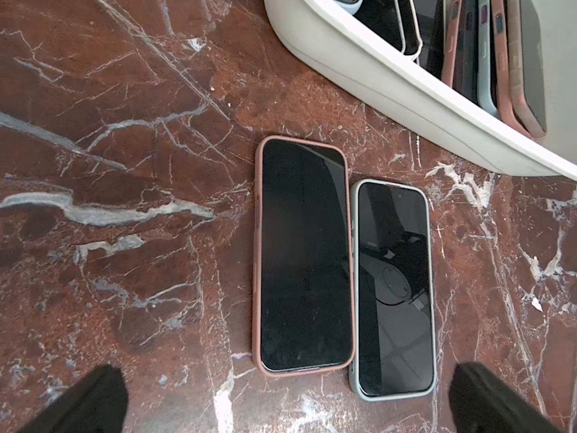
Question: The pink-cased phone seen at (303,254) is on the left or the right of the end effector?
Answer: Right

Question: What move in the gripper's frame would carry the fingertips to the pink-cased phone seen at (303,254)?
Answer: 0.012 m to the right / 0.058 m down / 0.131 m forward

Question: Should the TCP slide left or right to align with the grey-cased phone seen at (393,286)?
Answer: Right

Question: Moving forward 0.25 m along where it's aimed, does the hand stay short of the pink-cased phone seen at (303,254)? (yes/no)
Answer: No

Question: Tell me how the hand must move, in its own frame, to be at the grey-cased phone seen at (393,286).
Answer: 0.082 m to the right / 0.095 m down / 0.141 m forward

